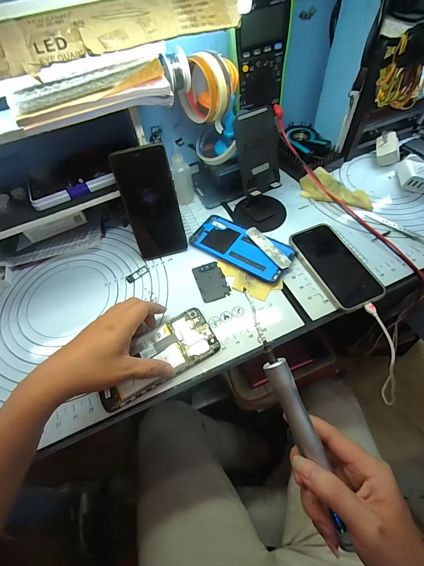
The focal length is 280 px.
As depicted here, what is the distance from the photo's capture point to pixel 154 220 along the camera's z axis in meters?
0.427

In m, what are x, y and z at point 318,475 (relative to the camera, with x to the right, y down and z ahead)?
(0.092, 0.166, 0.243)

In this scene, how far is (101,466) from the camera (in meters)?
0.749

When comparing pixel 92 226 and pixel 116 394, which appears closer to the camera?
pixel 116 394

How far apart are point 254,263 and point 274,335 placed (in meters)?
0.118

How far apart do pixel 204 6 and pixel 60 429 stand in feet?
1.595

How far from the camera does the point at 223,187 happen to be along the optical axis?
52.0 centimetres

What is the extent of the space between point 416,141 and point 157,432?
2.561 feet

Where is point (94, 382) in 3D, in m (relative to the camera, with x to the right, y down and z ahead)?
(-0.120, 0.102, 0.289)

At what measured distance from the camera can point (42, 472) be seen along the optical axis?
60.4 cm

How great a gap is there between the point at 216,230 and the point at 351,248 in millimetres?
219

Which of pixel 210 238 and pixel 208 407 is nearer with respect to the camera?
pixel 210 238

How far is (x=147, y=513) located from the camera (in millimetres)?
493

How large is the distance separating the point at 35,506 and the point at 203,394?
43.4 centimetres

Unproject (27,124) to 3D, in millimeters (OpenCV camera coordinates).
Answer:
(-193, -166, 296)

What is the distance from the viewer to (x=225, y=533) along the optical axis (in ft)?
1.482

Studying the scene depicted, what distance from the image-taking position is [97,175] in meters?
0.414

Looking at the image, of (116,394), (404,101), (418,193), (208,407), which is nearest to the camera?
(116,394)

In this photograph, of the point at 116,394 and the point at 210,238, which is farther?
the point at 210,238

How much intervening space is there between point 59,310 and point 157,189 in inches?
9.13

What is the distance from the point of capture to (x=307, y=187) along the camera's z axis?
1.725ft

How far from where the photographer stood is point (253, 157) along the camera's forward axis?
421 mm

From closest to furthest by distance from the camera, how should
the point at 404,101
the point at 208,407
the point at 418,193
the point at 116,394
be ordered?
1. the point at 116,394
2. the point at 404,101
3. the point at 418,193
4. the point at 208,407
